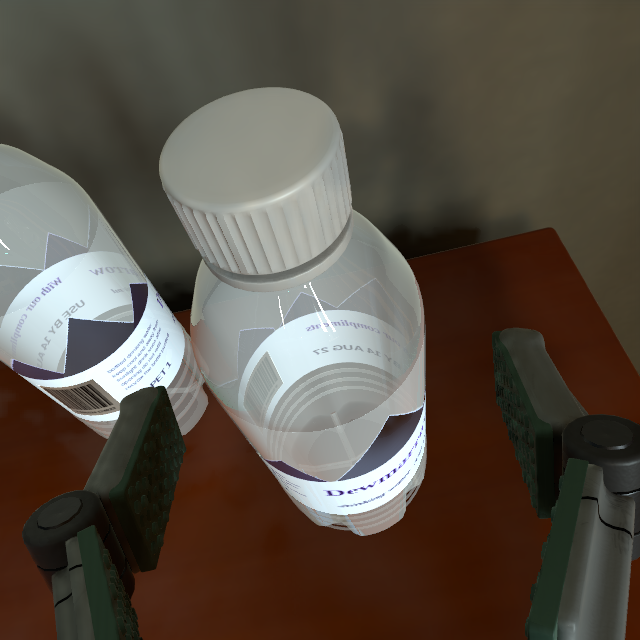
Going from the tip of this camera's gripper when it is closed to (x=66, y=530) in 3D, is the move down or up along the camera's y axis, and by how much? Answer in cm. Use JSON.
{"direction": "down", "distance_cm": 1.7}

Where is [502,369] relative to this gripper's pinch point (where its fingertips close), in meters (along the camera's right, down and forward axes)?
(0.045, -0.012, -0.017)

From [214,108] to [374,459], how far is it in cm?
9.5

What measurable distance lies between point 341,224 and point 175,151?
0.102 ft

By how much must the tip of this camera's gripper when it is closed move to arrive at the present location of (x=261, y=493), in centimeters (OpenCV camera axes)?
(-2.9, 5.0, 7.1)

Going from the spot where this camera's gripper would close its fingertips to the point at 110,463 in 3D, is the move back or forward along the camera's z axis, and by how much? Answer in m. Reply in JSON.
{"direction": "back", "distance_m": 0.030}

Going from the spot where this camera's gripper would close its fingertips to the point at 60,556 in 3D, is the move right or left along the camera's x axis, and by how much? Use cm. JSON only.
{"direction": "left", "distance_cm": 5.6}

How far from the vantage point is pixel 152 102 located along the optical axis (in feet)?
0.814

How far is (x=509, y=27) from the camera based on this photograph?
245 millimetres

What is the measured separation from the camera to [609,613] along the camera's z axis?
7.8 centimetres

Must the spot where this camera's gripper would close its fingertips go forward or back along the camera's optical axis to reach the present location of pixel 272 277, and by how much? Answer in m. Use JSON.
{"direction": "back", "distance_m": 0.061}

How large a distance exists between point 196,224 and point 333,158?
0.98 inches

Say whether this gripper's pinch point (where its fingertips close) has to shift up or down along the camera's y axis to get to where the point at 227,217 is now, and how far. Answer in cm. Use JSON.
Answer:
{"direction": "up", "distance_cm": 4.1}

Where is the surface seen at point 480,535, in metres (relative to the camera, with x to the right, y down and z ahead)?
(0.062, 0.083, 0.204)

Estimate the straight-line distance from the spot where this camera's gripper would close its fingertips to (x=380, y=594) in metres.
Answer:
0.091

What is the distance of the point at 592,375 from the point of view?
23.2cm

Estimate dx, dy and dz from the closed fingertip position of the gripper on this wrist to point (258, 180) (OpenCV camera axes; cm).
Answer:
(-1.3, -4.7, -7.4)

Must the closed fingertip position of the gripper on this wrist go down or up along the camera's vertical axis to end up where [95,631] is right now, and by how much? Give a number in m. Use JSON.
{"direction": "down", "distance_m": 0.025}

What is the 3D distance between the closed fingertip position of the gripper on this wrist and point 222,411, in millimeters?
110

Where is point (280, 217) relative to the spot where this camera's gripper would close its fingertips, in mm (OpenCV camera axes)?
(-10, -41, -73)
